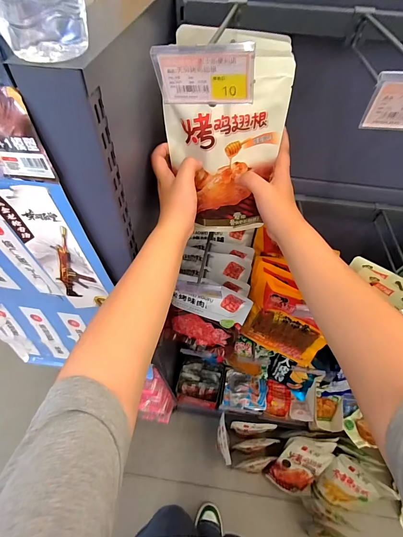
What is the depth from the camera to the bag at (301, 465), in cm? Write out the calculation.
Edge pixels: (325, 440), (286, 492)
True span across the line of sight: about 24.6 cm
Apparent span = sqrt((325 - 286)^2 + (492 - 440)^2) = 65 px
Focal length: about 290 px
Depth = focal length * true span / apparent span = 290 * 24.6 / 65 = 109.8 cm
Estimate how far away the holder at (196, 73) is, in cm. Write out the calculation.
Edge pixels: (155, 72), (254, 69)
True span across the line of sight: about 8.1 cm
Apparent span = sqrt((254 - 155)^2 + (72 - 69)^2) = 99 px
Depth = focal length * true span / apparent span = 290 * 8.1 / 99 = 23.7 cm
